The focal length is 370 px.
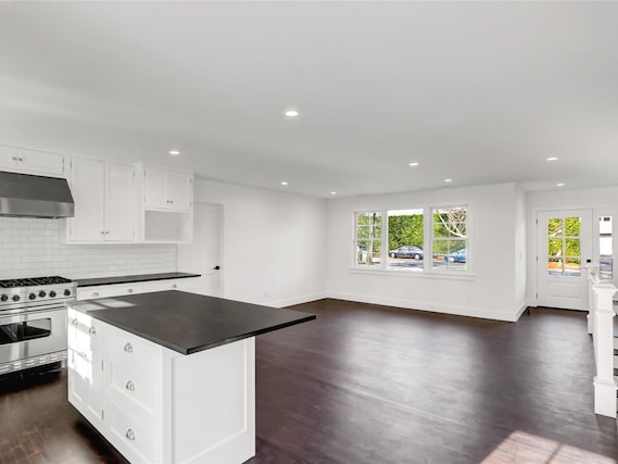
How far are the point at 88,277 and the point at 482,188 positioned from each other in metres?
6.44

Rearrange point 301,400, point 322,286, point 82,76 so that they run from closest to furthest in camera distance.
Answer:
point 82,76 < point 301,400 < point 322,286

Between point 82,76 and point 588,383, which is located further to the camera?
point 588,383

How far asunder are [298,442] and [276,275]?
195 inches

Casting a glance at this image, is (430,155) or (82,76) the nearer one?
(82,76)

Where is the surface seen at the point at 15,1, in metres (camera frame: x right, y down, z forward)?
(-1.25, -0.98, 1.55)

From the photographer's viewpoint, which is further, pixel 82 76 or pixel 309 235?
pixel 309 235

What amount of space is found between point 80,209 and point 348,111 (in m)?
3.40

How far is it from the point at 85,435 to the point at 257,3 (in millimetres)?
3013

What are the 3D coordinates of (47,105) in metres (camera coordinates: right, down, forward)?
(-1.98, -0.95, 2.76)

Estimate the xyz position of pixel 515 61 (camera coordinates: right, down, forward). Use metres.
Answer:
(1.16, -0.96, 2.09)

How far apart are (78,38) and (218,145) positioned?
2049 millimetres

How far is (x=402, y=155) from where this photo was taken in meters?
4.35

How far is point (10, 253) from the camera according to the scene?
407cm

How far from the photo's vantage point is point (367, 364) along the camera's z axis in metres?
4.17

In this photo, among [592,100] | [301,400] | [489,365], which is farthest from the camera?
[489,365]

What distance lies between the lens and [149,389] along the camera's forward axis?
2.08m

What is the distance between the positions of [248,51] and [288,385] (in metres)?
2.92

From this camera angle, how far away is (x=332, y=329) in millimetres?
5740

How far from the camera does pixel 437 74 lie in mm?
2249

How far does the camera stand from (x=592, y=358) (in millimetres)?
4444

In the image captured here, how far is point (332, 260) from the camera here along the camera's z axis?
28.8 ft

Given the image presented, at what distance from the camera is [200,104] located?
274 centimetres
